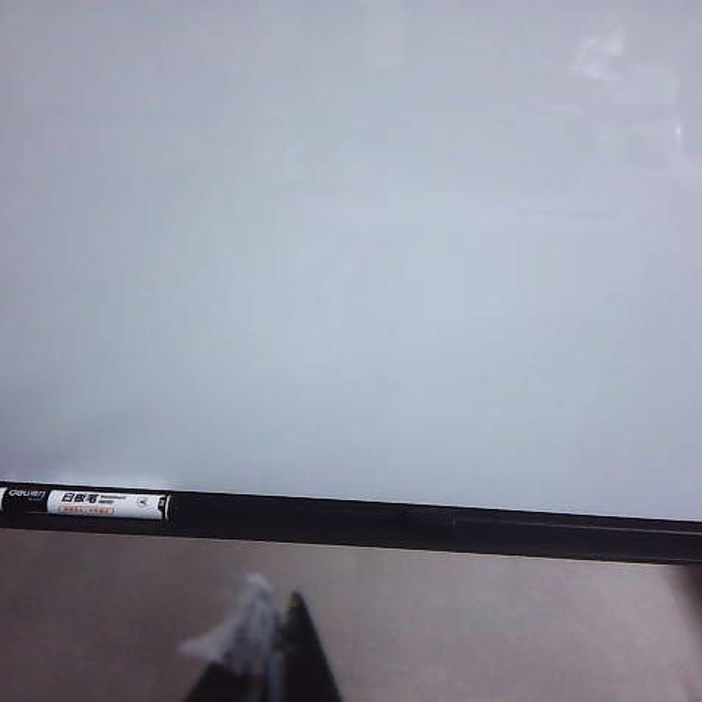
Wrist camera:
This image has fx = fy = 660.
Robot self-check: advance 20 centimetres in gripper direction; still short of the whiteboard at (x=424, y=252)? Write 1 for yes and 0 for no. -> 1
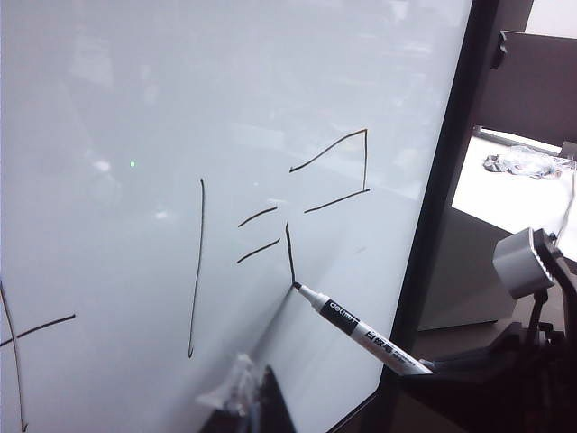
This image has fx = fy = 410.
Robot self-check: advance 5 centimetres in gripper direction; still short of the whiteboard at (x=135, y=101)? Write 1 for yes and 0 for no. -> 1
